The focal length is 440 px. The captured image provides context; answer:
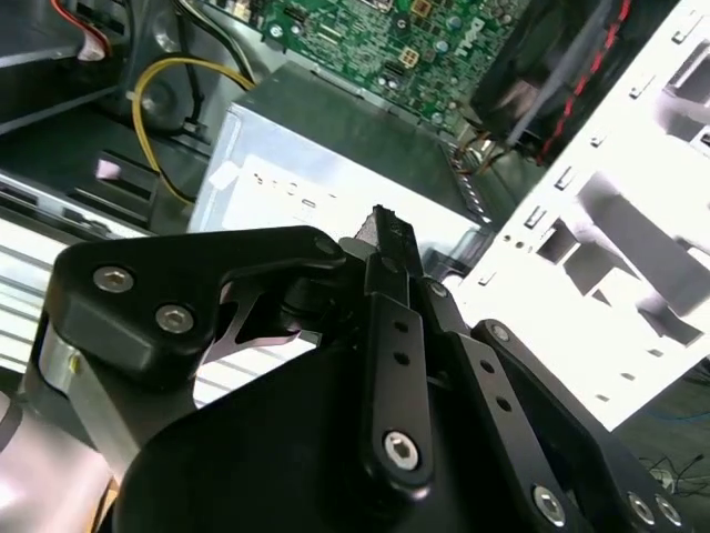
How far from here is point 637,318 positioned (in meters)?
0.438

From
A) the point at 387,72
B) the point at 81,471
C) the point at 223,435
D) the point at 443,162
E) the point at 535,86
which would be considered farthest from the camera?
the point at 81,471

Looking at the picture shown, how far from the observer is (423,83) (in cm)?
32.2

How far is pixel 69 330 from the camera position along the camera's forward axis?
0.240 ft

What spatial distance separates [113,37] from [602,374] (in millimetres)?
559

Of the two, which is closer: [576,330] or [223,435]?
[223,435]

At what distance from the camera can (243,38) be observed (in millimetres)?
319

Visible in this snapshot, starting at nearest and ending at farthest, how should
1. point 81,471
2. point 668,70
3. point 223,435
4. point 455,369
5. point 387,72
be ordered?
point 223,435 < point 455,369 < point 668,70 < point 387,72 < point 81,471

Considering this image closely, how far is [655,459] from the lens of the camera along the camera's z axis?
181.4 centimetres

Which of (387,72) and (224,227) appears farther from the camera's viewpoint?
(387,72)

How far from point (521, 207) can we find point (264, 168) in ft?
0.401

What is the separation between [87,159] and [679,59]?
1.033 ft

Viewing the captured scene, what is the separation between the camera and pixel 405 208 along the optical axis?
21.9 cm

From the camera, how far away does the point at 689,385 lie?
1568mm

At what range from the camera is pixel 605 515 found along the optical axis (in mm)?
79

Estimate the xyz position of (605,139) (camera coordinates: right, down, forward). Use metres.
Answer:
(0.105, -0.052, 0.182)

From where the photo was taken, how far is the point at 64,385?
0.080m

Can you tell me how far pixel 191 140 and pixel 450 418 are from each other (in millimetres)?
340

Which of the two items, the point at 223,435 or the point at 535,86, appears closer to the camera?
the point at 223,435

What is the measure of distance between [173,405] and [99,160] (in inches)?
7.33

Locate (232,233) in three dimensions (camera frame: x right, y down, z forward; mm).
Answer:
(-29, -7, 104)

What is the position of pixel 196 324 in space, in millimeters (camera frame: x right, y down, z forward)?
(-27, 11, 77)

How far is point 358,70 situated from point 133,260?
27.8cm
